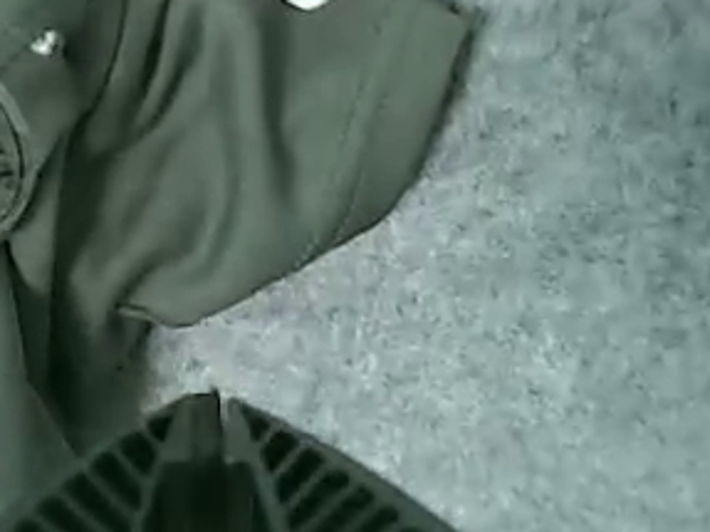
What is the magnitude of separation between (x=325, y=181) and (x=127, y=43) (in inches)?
1.93

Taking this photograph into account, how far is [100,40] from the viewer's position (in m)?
0.215

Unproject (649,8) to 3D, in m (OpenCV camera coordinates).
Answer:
(0.062, -0.054, 0.238)

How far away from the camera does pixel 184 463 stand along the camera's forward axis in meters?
0.118

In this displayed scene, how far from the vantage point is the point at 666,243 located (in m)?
0.240

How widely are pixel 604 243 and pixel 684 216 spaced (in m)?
0.017

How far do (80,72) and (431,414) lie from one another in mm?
105

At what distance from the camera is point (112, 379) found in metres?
0.250

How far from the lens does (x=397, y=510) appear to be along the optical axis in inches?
4.27

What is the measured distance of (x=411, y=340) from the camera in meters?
0.247

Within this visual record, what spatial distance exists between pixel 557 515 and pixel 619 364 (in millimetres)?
35

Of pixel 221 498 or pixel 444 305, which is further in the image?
pixel 444 305

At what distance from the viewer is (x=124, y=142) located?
9.08 inches

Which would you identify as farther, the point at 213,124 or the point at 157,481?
the point at 213,124

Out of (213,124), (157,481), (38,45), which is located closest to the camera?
(157,481)

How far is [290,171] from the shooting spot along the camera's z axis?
231 mm

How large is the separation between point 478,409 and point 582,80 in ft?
0.243

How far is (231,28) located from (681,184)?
10.0cm

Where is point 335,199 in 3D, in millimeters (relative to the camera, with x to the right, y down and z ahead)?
(-4, -14, 232)

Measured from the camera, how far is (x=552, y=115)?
24.1 centimetres

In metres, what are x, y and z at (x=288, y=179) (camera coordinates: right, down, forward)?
(-0.014, -0.018, 0.231)

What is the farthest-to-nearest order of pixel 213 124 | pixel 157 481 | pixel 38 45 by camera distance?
pixel 213 124
pixel 38 45
pixel 157 481

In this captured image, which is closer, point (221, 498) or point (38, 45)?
point (221, 498)
